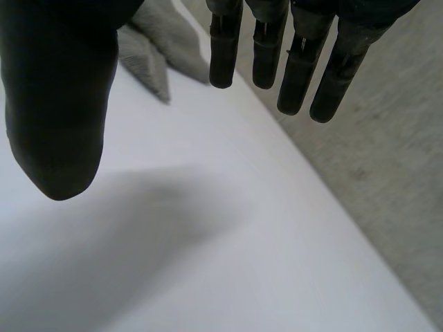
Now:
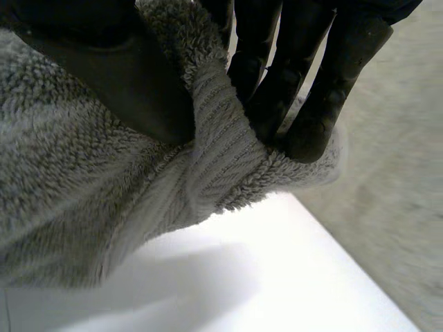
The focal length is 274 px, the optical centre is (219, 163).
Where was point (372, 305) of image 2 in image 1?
[309, 183]
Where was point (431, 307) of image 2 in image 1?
[353, 188]
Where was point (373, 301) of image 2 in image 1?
[310, 181]
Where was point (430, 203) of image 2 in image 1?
[369, 104]
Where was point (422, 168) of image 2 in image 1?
[369, 74]
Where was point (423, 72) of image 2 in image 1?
out of view
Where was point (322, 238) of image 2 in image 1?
[278, 133]
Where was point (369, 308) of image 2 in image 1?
[306, 184]
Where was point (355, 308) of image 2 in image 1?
[294, 180]
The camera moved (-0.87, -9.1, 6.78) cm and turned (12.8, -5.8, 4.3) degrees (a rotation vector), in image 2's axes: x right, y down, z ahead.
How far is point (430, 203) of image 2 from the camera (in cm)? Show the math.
Match in image 1: (369, 104)
Lens distortion: small
Corrected for the turn = (369, 104) rotated by (-12.8, 5.8, -4.3) degrees = (400, 152)
Shift in y = 152 - 203 = -51 px
Pixels from centre = 152 - 163 = -11 px
Depth = (focal length * move down - pixels from centre * move ahead) / shift = (274 * (-9.1) - (-11) * 6.78) / (-51) = (-2493.4 - (-74.58)) / (-51) = -2418.82 / (-51) = 47.4 cm
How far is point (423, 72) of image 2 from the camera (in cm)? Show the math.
Match in image 1: out of view, so can't triangulate
Depth: about 48.4 cm
